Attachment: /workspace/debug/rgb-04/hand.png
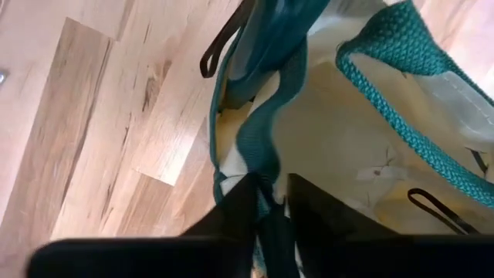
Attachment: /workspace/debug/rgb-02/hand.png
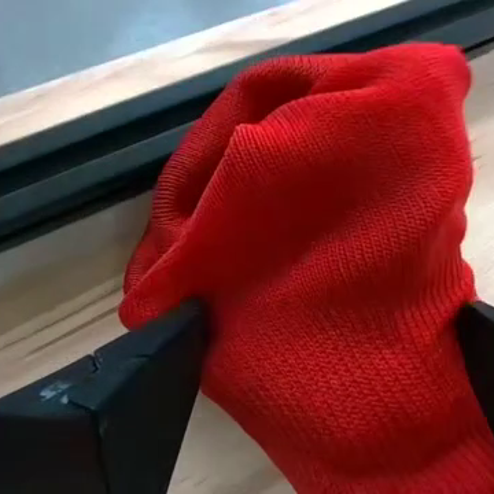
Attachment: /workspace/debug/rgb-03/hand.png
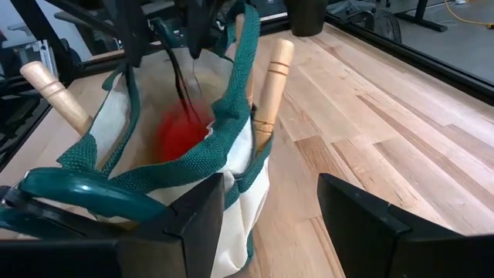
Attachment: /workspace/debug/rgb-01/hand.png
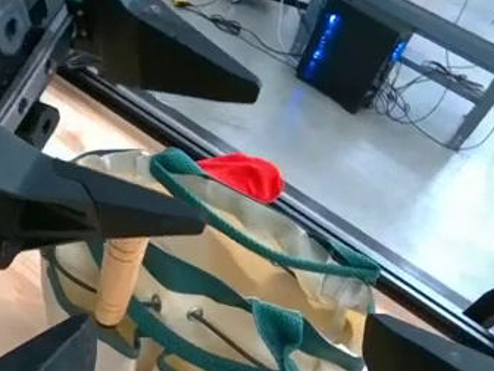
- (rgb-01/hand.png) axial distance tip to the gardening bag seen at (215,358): 11.5 centimeters
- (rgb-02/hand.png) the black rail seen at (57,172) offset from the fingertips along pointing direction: 1.4 centimeters
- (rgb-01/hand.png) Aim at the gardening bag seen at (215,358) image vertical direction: down
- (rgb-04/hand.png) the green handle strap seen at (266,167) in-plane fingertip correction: 0.5 centimeters left and 1.1 centimeters up
